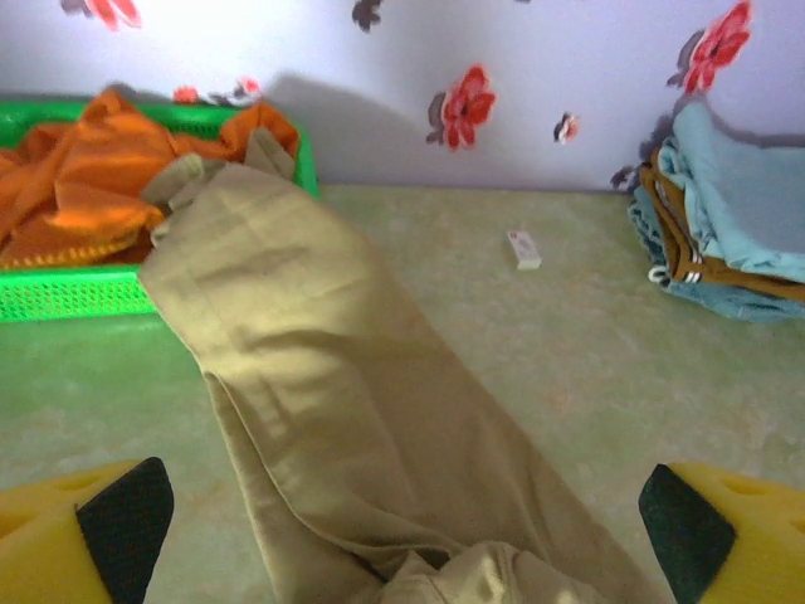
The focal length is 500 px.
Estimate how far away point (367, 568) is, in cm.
36.1
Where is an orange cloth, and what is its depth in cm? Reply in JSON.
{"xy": [77, 178], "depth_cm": 45.6}
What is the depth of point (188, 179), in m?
0.50
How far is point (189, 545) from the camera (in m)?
0.37
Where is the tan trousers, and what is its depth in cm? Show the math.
Pixel: (352, 379)
Endpoints: (252, 522), (453, 353)
Size in pixels = sqrt((453 - 252)^2 + (522 - 353)^2) = 263 px
Physical size ≈ 24.7 cm
Depth = focal length * physical size / size in pixels = 500 * 24.7 / 263 = 47.0 cm
